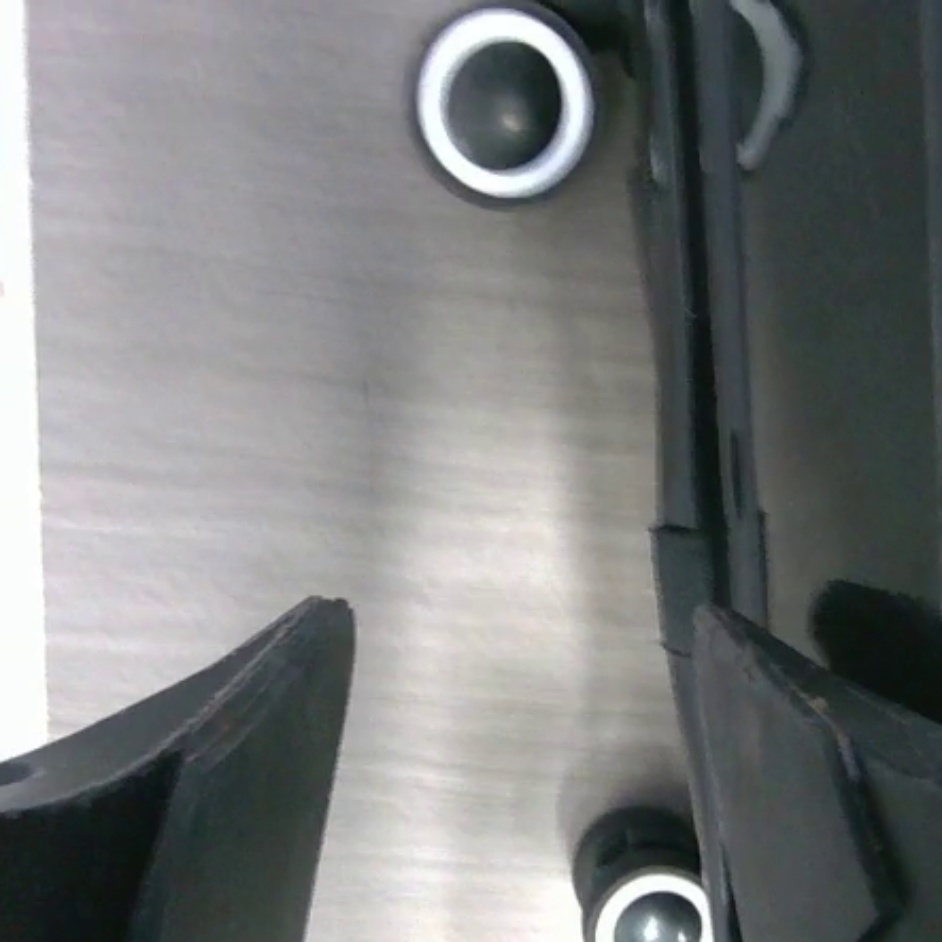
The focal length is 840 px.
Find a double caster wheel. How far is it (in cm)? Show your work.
Pixel: (505, 83)
Edge pixels: (411, 103), (596, 103)
Size in pixels = 596 − 411 = 185 px
Real size ≈ 5.9 cm
Depth = focal length × real size / size in pixels = 840 × 5.9 / 185 = 26.8 cm
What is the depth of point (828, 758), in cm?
8.4
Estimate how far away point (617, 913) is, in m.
0.307
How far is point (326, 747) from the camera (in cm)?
13.3
